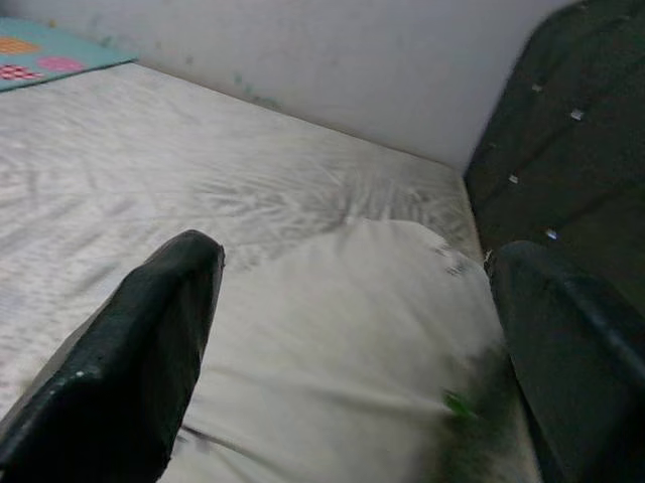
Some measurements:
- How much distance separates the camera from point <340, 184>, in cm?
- I'd estimate 109.2 centimetres.
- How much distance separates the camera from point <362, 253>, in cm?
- I'd estimate 57.1 centimetres.
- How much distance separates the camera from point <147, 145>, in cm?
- I'd estimate 99.6 centimetres.
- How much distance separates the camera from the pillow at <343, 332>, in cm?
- I'd estimate 42.9 centimetres.
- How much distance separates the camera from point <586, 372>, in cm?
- I'd estimate 6.8 centimetres.
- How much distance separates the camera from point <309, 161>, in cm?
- I'd estimate 116.3 centimetres.
